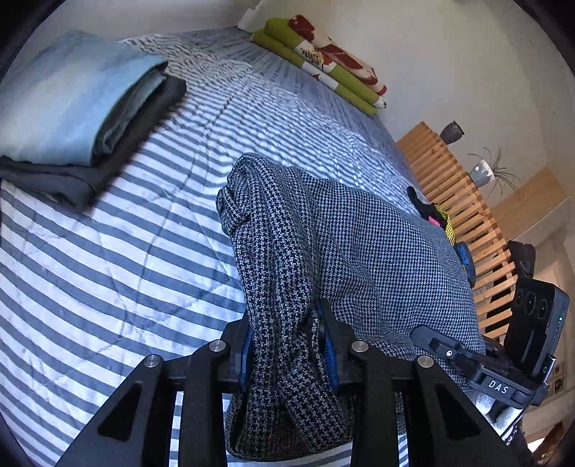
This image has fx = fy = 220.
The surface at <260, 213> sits 115 mm from the camera.
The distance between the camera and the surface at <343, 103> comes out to 1116 mm.
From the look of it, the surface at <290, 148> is 434 mm from the camera.
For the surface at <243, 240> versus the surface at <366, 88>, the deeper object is the surface at <366, 88>.
